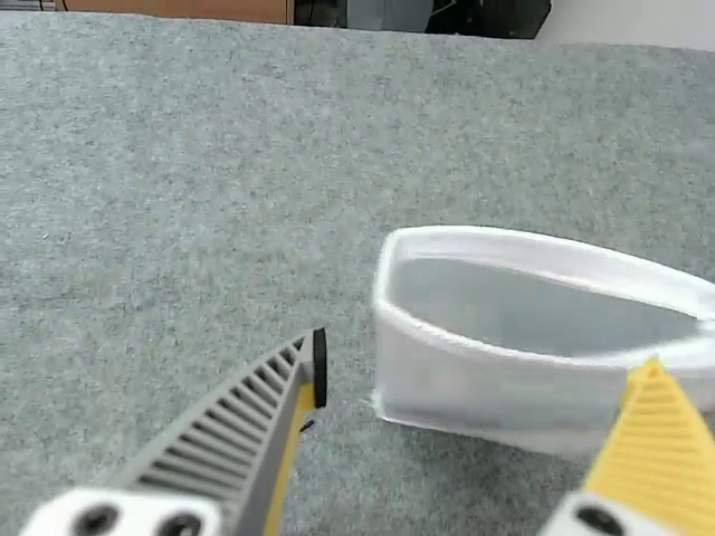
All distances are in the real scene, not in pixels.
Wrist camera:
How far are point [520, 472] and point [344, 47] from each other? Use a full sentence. Point [520, 472] and point [344, 47] sit about 40.0 cm from each other.
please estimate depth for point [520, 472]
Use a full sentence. Point [520, 472] lies at roughly 34.1 cm from the camera.
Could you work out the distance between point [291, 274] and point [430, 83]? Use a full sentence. The segment joining point [291, 274] and point [430, 83] has a length of 24.6 cm.
